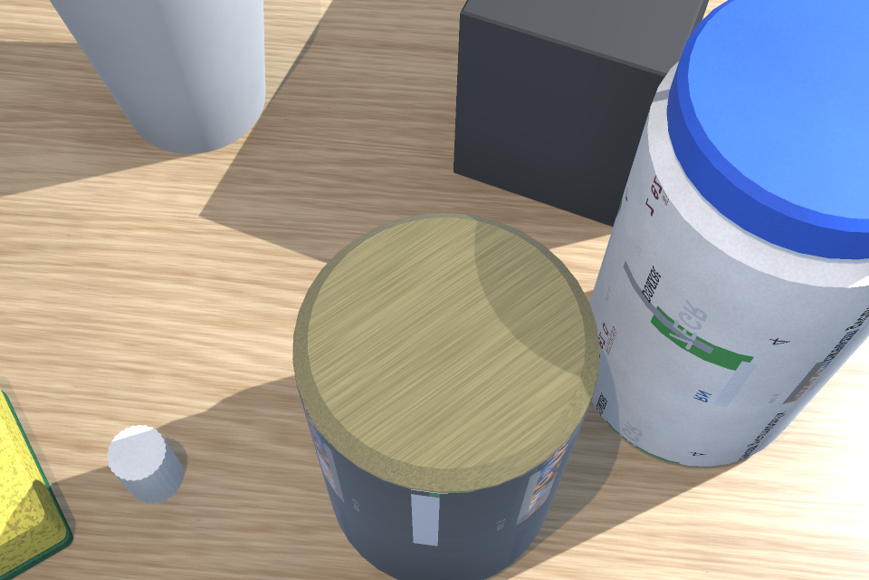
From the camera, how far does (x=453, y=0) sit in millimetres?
435

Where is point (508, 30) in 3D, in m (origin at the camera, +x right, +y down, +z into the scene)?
(0.023, -0.082, 0.312)

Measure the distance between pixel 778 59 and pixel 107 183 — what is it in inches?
10.35

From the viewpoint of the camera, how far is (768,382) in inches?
10.49

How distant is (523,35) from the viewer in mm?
311

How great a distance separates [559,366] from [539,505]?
54 mm

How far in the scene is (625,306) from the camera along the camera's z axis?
27.9 cm

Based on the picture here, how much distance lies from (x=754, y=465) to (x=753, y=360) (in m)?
0.093

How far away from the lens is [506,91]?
33.7cm

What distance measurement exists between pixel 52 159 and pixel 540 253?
234 mm

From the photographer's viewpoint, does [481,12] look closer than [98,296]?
Yes

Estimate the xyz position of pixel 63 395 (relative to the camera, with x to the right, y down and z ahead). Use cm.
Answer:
(-12.9, 3.7, 34.5)

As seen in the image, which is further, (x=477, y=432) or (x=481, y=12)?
(x=481, y=12)

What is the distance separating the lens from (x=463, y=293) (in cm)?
24.0

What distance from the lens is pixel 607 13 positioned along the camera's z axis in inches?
12.33

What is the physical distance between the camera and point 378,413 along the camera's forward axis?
22.5cm

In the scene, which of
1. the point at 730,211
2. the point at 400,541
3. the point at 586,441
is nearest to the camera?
the point at 730,211
